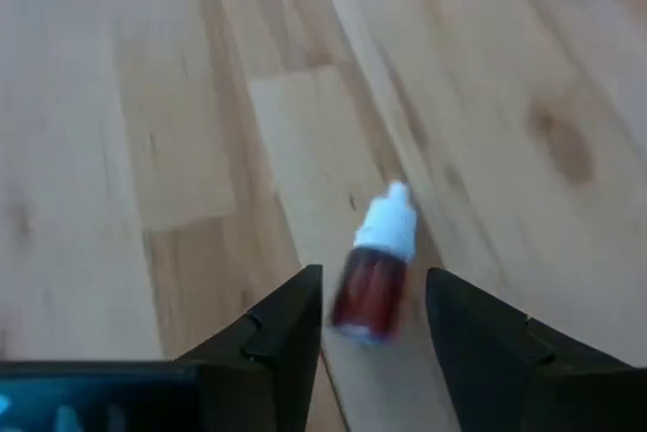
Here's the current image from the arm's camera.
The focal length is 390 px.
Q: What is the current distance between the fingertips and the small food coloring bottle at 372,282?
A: Approximately 0.6 cm.
